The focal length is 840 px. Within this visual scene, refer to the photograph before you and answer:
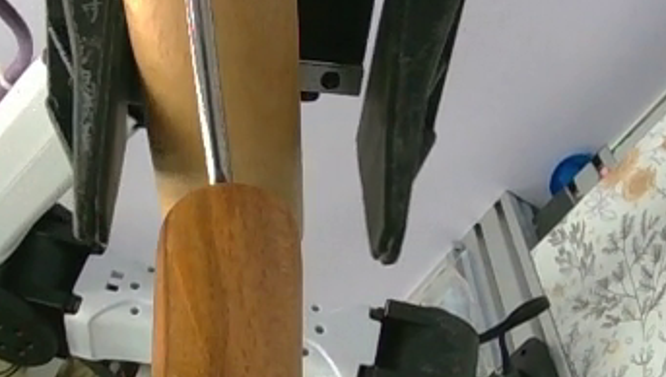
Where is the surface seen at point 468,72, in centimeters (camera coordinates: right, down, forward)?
(11.6, -9.9, 77.9)

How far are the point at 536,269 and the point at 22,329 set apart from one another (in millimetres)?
421

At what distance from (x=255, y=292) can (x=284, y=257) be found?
0.012 m

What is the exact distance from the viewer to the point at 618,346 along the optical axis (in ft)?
1.895

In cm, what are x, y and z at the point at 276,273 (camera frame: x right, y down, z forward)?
(-1.0, 1.5, 14.7)

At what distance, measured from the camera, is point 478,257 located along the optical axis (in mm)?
817

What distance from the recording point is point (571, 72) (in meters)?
0.780

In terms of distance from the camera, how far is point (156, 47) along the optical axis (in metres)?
0.178

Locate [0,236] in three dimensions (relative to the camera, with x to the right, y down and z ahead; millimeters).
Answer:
(-192, 27, 466)

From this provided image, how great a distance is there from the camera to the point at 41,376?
0.880 meters

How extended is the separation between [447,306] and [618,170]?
0.669 feet

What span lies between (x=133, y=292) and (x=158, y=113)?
13.77 inches

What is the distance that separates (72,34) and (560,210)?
633 millimetres

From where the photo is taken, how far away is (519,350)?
656 millimetres

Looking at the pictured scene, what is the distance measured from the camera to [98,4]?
20.2 cm

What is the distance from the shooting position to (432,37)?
21.0 centimetres

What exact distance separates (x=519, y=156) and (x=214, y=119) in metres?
0.681

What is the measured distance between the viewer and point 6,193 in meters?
0.442
